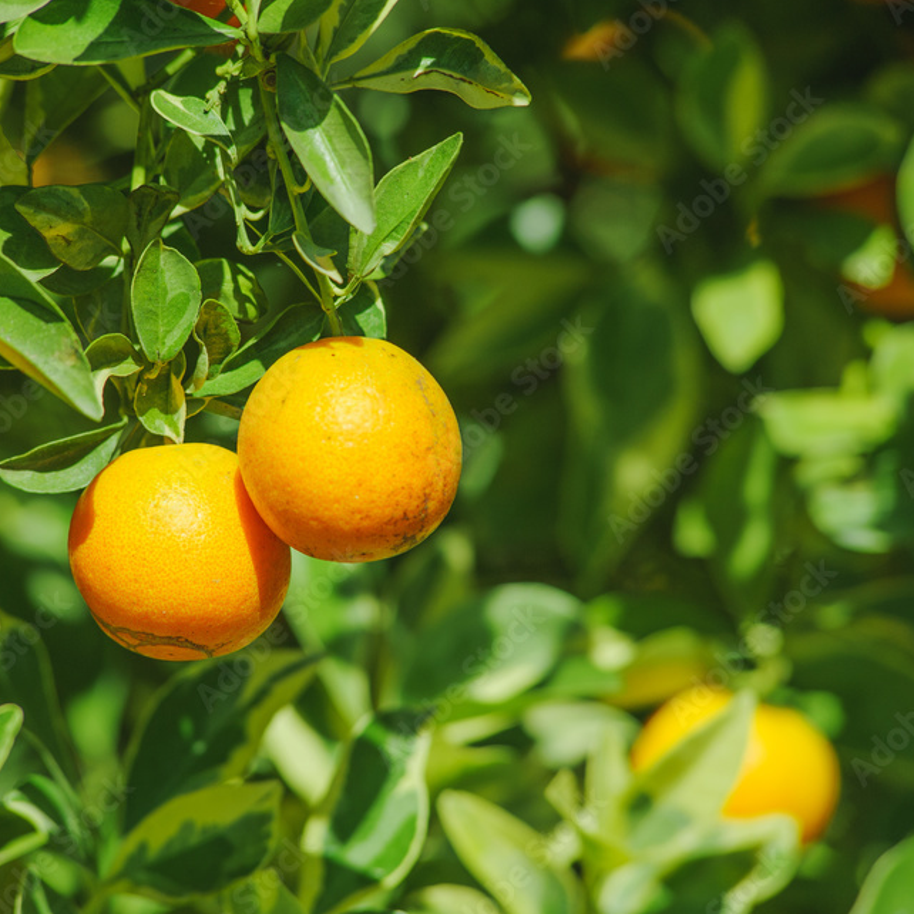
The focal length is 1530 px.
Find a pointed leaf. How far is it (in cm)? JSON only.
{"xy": [446, 70], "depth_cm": 40.9}
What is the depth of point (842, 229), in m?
0.656
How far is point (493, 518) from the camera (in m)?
0.694
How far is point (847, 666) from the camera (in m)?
0.667
